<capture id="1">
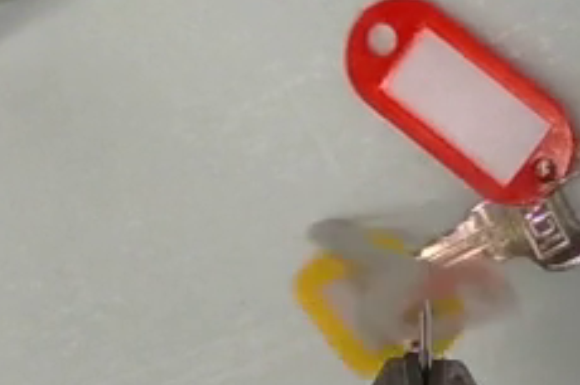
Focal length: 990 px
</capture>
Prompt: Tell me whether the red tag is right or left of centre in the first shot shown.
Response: Right

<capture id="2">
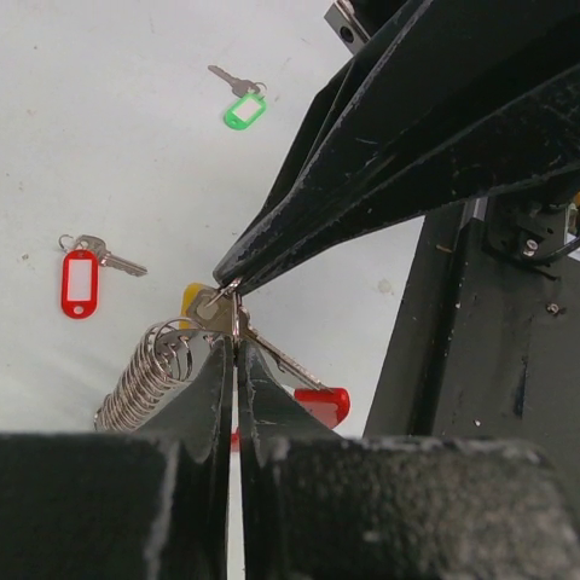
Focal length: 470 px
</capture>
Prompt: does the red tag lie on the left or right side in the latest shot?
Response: Left

